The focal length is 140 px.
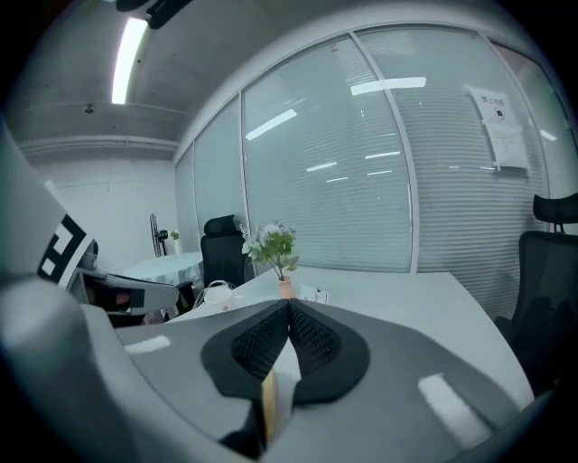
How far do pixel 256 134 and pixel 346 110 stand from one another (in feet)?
2.207

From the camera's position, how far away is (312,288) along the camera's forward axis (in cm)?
34.6

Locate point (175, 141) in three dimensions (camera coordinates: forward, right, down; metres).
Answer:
(2.046, -2.349, -1.885)

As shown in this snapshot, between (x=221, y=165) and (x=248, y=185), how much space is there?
498mm

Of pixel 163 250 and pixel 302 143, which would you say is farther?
pixel 163 250

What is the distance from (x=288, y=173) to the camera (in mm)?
835

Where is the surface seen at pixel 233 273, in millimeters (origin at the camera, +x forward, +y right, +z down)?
(1069, -458, 348)

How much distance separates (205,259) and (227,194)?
0.640 metres

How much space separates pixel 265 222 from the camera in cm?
100.0

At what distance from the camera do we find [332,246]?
2.476 ft

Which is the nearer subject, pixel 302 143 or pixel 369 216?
pixel 369 216

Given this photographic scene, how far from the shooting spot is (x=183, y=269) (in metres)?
1.016

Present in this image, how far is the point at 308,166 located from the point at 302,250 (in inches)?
20.44

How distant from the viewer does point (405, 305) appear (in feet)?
1.106

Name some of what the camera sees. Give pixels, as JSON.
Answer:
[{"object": "container", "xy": [268, 399]}]

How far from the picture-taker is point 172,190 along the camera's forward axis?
2213 millimetres

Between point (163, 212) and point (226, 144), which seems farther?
point (163, 212)

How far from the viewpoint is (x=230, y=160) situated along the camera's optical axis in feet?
3.711
